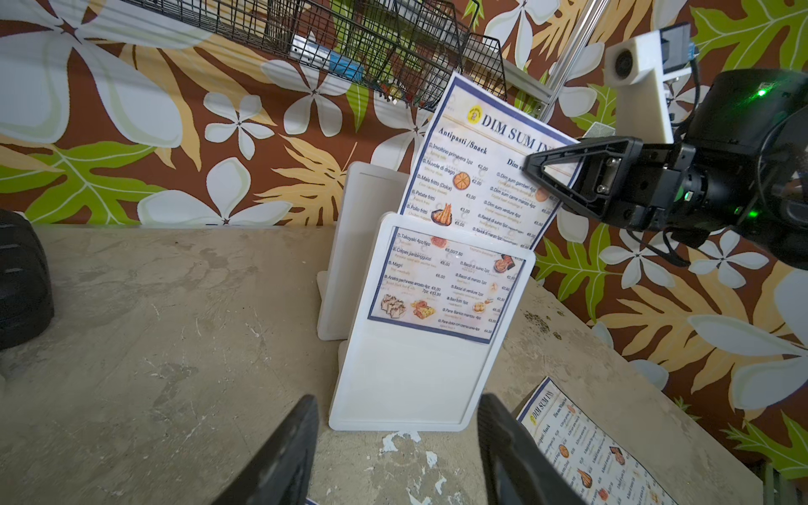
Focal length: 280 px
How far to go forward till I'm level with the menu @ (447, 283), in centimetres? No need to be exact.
It's 17 cm.

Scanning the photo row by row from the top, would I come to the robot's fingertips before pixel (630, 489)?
Yes.

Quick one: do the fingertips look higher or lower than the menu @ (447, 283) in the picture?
In the picture, the fingertips appear lower than the menu @ (447, 283).

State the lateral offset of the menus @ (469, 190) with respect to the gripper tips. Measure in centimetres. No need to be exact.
It comes to 6 cm right.

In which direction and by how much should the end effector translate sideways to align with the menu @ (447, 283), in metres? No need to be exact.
0.04 m right or so.

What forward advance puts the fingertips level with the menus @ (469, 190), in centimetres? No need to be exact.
Still 19 cm.

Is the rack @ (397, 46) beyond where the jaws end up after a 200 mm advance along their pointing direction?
yes

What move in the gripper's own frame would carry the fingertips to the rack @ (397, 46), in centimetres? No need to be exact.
You'd move 1 cm left, 14 cm up and 33 cm forward.

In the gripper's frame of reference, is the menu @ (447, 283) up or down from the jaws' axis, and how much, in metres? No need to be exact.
It's 0.06 m down.

